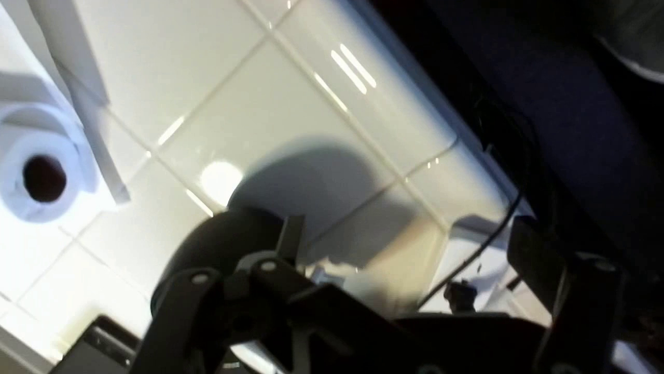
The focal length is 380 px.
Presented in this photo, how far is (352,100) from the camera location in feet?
0.953

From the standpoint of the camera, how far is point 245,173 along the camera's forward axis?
33.4cm

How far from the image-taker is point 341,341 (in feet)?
0.262

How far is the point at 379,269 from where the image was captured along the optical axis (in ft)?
1.162

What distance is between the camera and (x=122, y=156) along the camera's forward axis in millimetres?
347

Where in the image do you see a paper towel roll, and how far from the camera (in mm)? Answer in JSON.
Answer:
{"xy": [10, 191], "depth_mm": 291}

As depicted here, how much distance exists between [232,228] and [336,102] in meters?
0.125

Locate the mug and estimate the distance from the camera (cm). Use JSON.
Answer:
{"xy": [223, 239], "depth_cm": 27.8}

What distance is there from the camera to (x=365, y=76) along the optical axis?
28.1 cm

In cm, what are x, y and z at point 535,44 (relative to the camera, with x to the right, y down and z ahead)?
(28.5, -20.5, 54.2)

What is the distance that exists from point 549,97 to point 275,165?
0.456m

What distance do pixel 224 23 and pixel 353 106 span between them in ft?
0.371

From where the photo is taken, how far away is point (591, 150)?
59.1cm

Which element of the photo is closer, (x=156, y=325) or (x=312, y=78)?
(x=156, y=325)

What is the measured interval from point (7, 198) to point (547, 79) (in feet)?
2.104

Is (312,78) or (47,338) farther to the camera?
(47,338)

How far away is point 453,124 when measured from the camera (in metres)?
0.297

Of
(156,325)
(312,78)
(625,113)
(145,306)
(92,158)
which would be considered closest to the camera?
(156,325)

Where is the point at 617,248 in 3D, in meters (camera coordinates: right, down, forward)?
(0.493, 0.103, 0.666)
